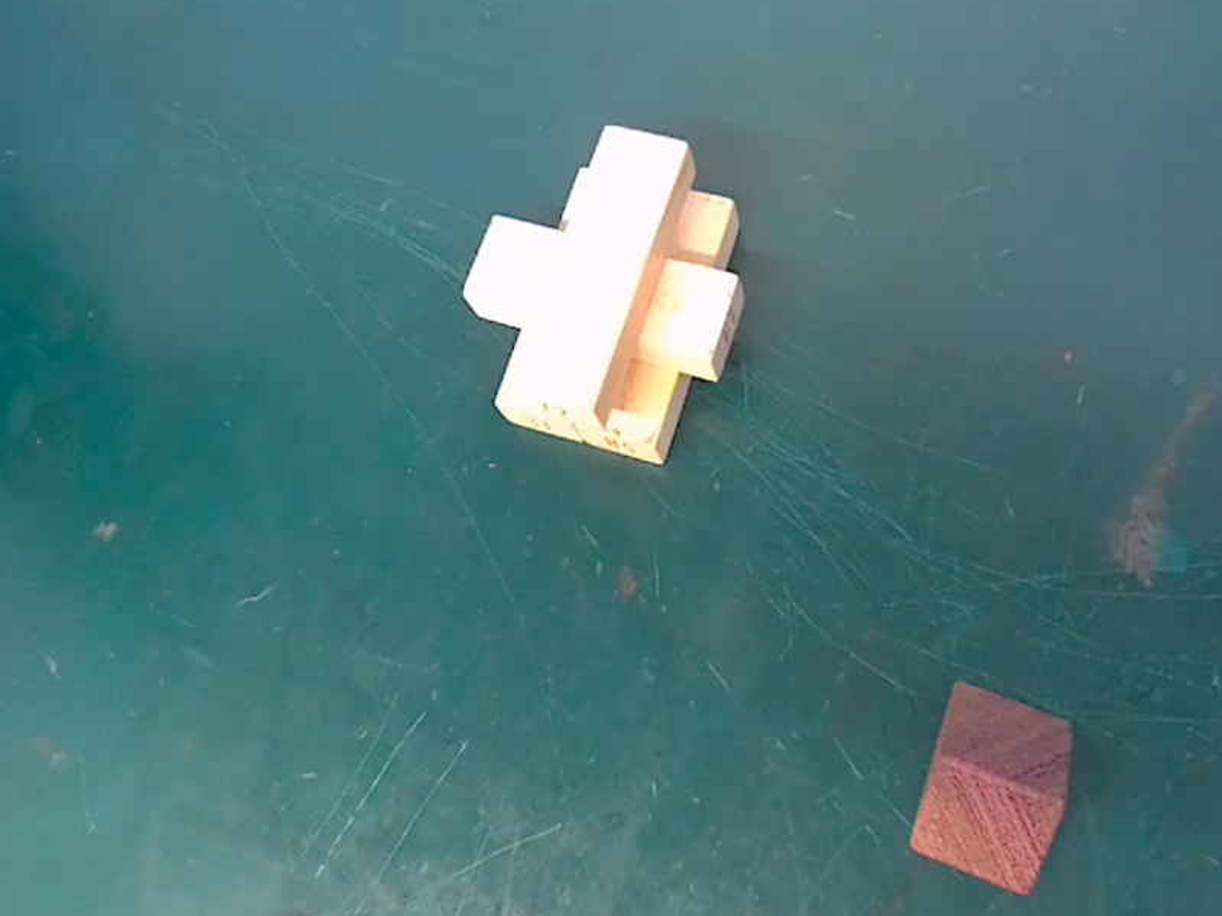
Suppose you stand behind the camera facing the same way. Which shoulder, left or right, is the dark reddish-brown cube located at [991, 786] farther from? -> left
Suppose you tipped the photo onto its side so its top edge faced right. Which of the dark reddish-brown cube located at [991, 786] or the wood block tower would sit nearer the left edge? -> the dark reddish-brown cube
Which way, left or right in the camera view, would the wood block tower need to slide to close the horizontal gap with the dark reddish-brown cube located at [991, 786]? -> right
If each object's y is its pixel distance from the top edge of the image, which is farther from zero, the wood block tower or the dark reddish-brown cube located at [991, 786]? -> the dark reddish-brown cube
